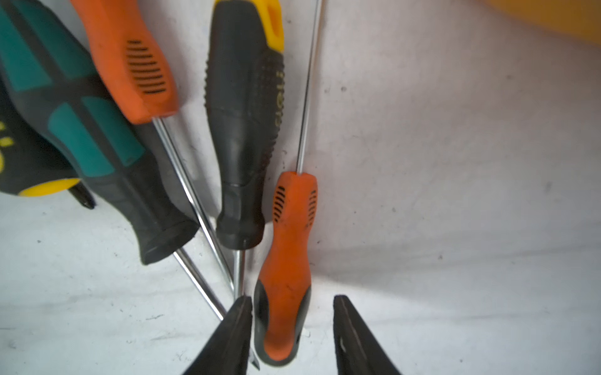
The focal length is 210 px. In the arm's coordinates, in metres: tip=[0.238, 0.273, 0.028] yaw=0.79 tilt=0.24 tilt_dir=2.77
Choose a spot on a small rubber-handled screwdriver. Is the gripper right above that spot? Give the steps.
Small rubber-handled screwdriver: at (285, 276)
Where the gripper would land: (294, 307)
Offset right in the picture ≈ -0.003 m
Offset up in the picture ≈ 0.019 m
Picture right, in the arm's axes = (cos(yaw), sin(yaw)) = (cos(0.79), sin(0.79)) = (0.704, 0.710)
Picture up, in the arm's axes = (-sin(yaw), cos(yaw)) = (-0.710, 0.704)
Move = offset right × picture right + offset up × picture up = -0.003 × (0.704, 0.710) + 0.019 × (-0.710, 0.704) = (-0.016, 0.011) m
Target = tip + move = (0.238, 0.273) + (-0.016, 0.011) = (0.222, 0.284) m
Distance to move = √((-0.016)² + 0.011²) = 0.019 m
Lined up (within 0.02 m)? 0.019 < 0.02, so yes
